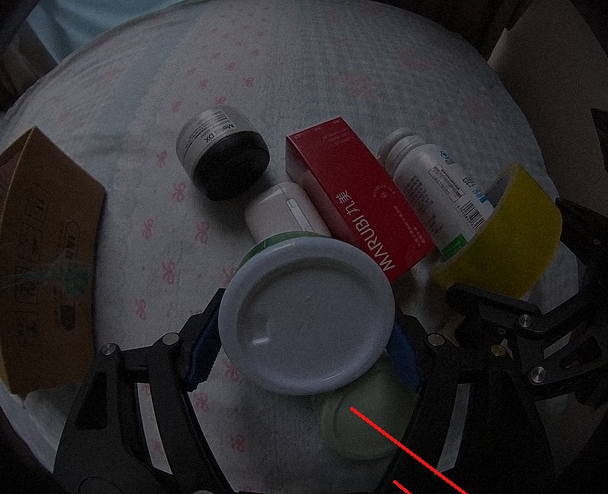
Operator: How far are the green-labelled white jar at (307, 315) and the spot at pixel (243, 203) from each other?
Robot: Estimated: 4.0 in.
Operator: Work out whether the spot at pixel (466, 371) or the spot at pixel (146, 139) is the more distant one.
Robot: The more distant is the spot at pixel (146, 139).
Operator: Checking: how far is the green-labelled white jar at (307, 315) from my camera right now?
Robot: The camera is 3.5 in from the green-labelled white jar at (307, 315).
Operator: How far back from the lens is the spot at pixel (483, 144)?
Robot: I'd estimate 7.3 in.
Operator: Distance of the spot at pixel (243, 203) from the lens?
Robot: Estimated at 6.3 in.
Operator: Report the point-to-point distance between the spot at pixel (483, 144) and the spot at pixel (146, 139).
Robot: 14.2 in
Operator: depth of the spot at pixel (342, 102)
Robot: I'd say 7.7 in.
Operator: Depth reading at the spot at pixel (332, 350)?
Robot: Approximately 3.5 in.
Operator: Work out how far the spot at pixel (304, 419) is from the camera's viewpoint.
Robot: 4.6 in from the camera.
